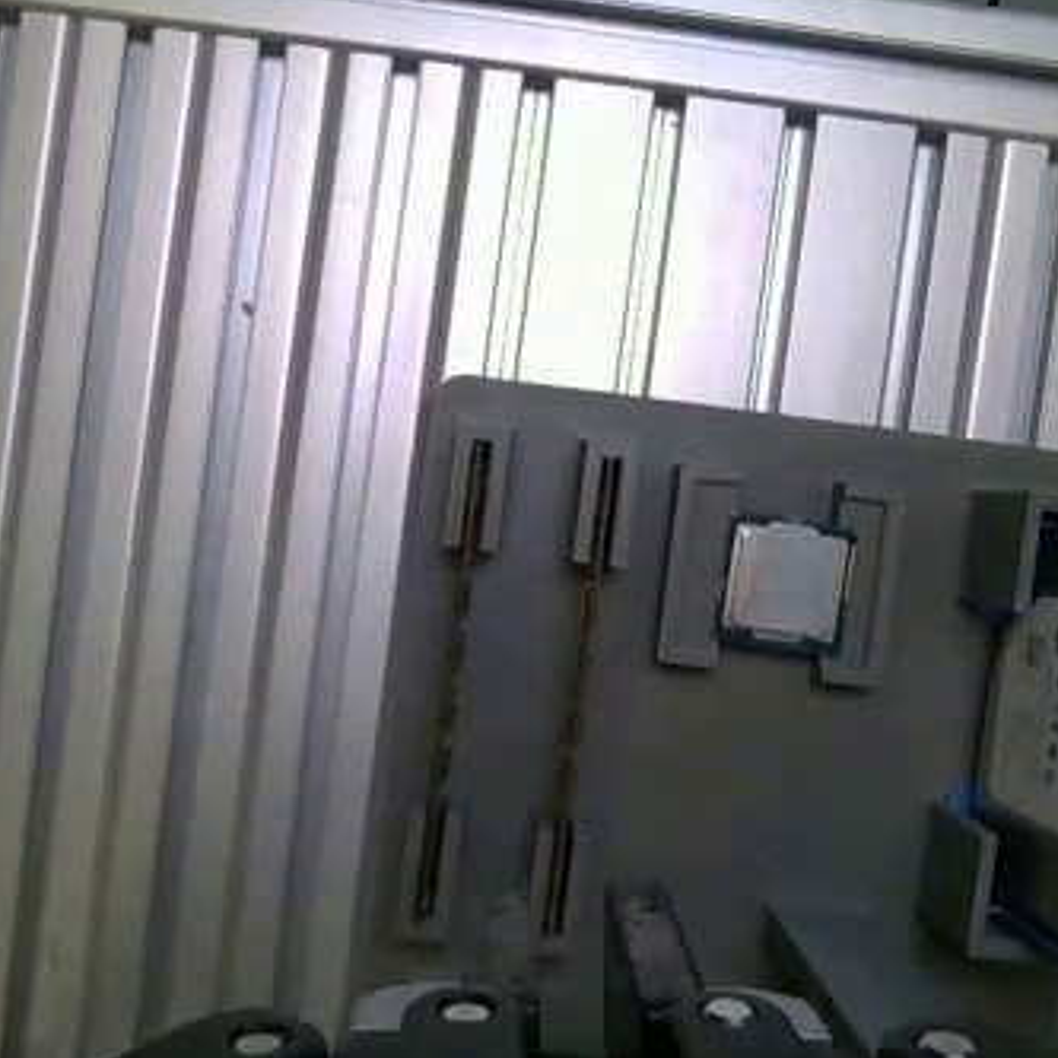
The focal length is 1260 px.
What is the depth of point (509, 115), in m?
0.371
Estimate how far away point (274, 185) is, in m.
0.371
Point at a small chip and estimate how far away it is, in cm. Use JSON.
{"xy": [789, 570], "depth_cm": 35.5}
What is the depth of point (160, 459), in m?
0.374
